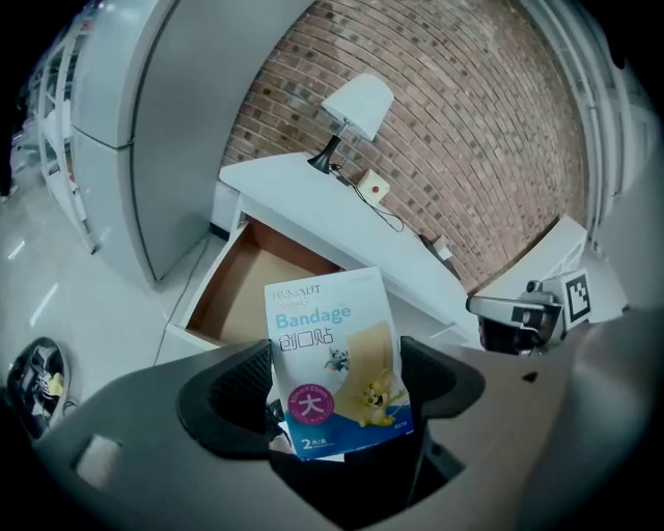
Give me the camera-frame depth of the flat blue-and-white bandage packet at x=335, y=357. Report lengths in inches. 3.4 in
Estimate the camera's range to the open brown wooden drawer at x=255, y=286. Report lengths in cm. 39.2 cm
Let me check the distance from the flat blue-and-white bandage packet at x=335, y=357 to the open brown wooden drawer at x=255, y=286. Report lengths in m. 0.372 m
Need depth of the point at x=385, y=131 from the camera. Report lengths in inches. 22.2 in
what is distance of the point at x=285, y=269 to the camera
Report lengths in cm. 46.0 cm
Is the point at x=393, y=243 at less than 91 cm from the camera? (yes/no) yes
